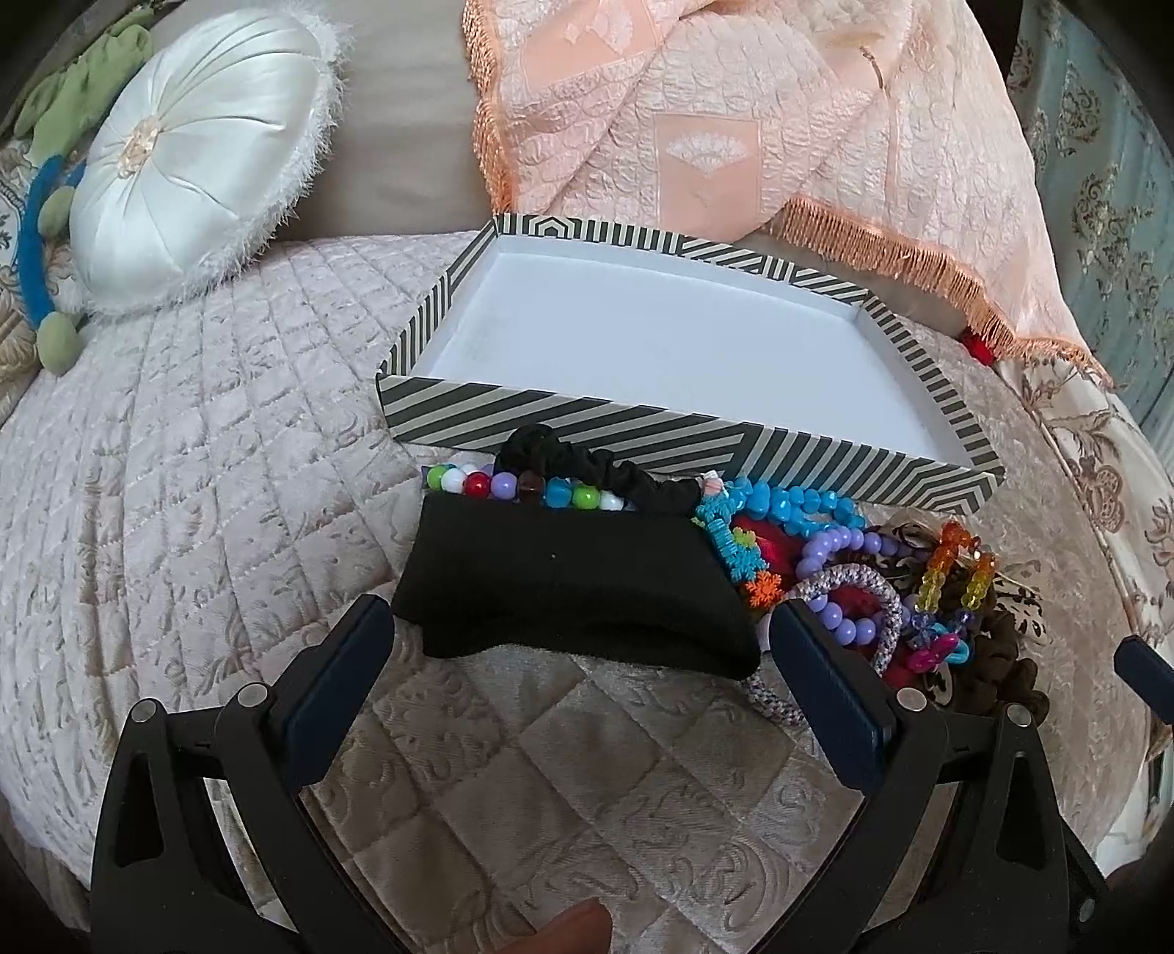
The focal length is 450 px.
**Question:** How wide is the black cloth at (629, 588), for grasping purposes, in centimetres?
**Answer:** 4.3 centimetres

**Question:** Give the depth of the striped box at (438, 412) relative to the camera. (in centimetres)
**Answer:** 17.1 centimetres

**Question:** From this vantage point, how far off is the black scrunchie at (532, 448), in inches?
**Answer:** 5.8 inches

